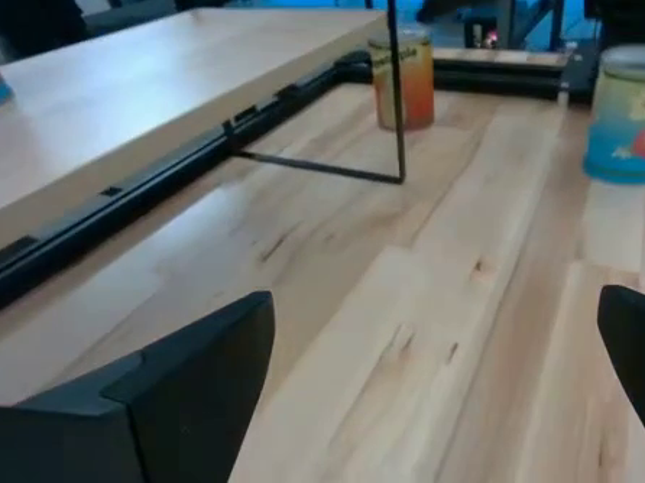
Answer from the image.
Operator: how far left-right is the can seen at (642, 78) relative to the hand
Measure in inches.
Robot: 7.0 to the right
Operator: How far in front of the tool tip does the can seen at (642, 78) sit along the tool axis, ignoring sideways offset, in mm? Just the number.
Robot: 270
